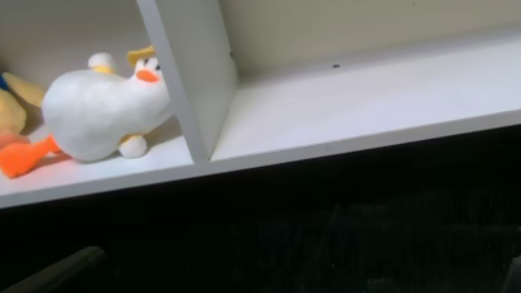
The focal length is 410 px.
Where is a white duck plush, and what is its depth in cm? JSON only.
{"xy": [104, 109], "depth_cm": 31.9}
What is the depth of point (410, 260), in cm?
30.8
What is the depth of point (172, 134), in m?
0.360
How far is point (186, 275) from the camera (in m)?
0.341
